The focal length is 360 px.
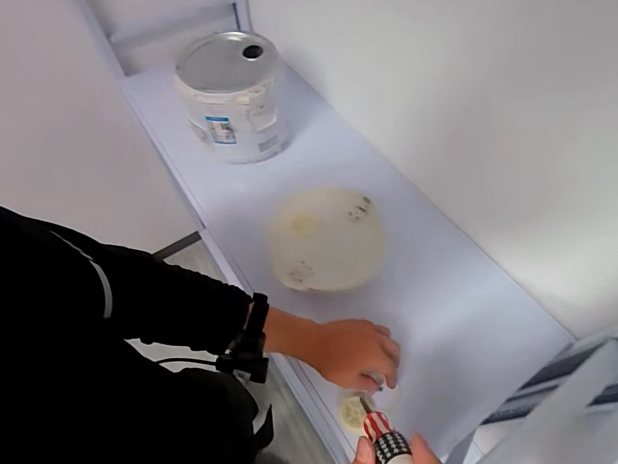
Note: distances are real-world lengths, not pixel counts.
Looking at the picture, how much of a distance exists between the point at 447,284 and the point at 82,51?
1.024m

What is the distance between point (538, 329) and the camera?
1.862 ft

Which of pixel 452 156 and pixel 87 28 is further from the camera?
pixel 87 28

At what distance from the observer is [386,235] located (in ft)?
2.198

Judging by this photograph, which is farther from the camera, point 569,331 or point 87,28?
point 87,28

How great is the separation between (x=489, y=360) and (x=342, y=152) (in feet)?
1.754

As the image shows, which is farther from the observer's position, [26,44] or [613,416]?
[26,44]

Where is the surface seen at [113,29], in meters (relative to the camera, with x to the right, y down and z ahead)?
(-0.551, -0.570, 1.019)

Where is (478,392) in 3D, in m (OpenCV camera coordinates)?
(0.264, 0.250, 0.563)

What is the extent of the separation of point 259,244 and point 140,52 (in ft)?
2.517

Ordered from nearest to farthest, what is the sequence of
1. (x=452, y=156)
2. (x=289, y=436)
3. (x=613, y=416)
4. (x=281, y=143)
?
(x=613, y=416) → (x=452, y=156) → (x=281, y=143) → (x=289, y=436)

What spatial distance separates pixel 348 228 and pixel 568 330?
39.8cm

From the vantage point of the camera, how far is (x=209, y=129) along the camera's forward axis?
715mm

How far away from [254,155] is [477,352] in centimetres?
57.1

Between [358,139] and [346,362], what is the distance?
534 mm

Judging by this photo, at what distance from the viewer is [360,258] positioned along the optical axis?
0.662m

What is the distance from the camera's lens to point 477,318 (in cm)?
59.8

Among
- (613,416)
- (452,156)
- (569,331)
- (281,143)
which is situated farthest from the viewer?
(281,143)

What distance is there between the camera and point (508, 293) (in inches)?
23.60

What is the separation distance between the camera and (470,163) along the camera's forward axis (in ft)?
2.289

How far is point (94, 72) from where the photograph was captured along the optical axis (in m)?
0.950

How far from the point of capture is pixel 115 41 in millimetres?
1029

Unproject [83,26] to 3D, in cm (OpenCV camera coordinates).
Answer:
(-55.3, -50.4, 88.6)
